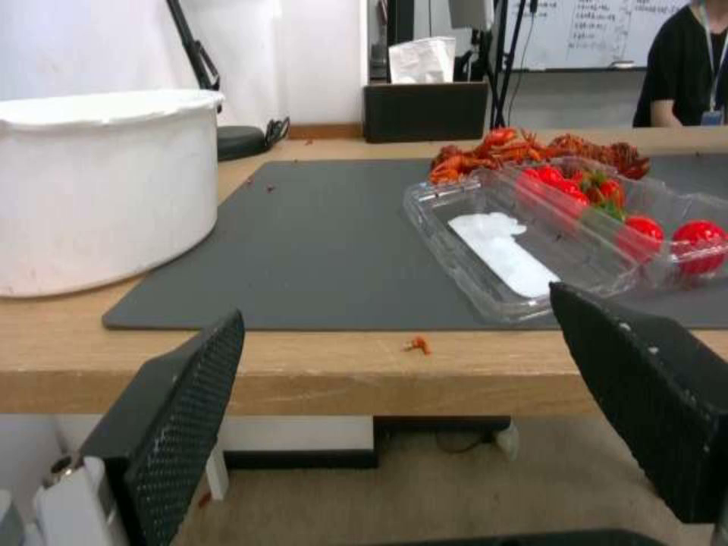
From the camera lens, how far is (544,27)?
2419 millimetres

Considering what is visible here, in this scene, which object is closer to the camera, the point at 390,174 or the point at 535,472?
the point at 390,174

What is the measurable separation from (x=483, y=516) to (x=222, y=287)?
986mm

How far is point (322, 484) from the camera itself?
1.10 meters

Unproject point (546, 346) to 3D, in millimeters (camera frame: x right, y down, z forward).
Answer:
(106, 30, 212)

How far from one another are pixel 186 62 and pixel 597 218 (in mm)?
805

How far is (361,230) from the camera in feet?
1.17

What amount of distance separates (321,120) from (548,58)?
2342 millimetres

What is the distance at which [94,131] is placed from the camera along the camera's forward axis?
235 millimetres

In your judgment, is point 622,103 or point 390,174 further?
point 622,103

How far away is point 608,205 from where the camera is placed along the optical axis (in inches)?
12.16

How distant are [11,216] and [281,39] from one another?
1.914 feet

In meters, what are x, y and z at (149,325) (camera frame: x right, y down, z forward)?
(-0.142, 0.024, 0.243)

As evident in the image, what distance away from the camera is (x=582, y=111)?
9.092 feet

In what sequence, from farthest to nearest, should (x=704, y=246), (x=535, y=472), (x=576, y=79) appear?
1. (x=576, y=79)
2. (x=535, y=472)
3. (x=704, y=246)

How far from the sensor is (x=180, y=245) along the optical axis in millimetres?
319

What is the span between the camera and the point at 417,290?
10.42 inches

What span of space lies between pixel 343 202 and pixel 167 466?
362 mm

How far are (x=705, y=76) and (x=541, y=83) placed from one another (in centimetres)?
111.0

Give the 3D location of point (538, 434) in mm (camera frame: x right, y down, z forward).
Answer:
(579, 391, 1213)

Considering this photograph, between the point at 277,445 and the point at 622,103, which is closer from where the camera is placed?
the point at 277,445

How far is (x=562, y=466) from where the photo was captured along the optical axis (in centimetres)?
112.3

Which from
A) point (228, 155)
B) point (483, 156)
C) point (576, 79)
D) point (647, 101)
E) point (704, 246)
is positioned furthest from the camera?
point (576, 79)
